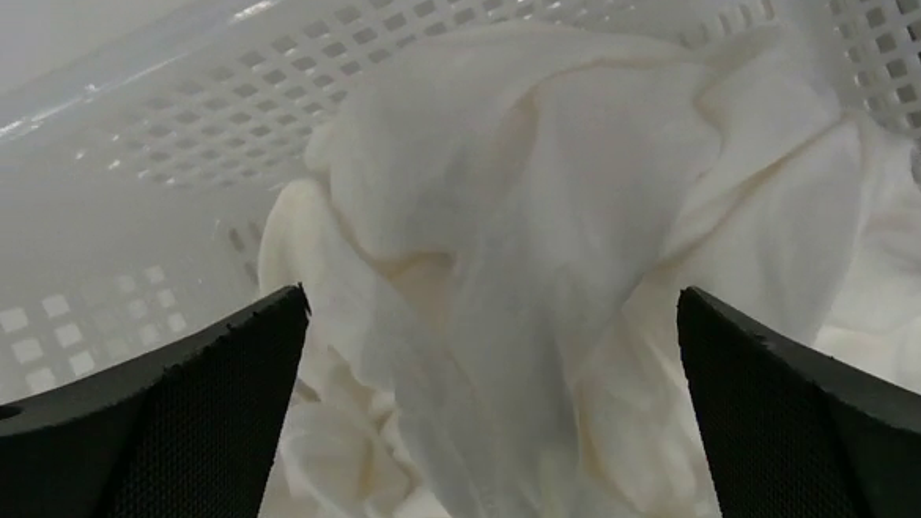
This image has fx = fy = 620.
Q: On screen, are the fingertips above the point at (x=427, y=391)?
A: yes
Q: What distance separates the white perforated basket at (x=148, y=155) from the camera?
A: approximately 204 millimetres
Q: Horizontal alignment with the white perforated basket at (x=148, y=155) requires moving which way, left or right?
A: left
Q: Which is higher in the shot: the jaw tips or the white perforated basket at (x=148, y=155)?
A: the white perforated basket at (x=148, y=155)
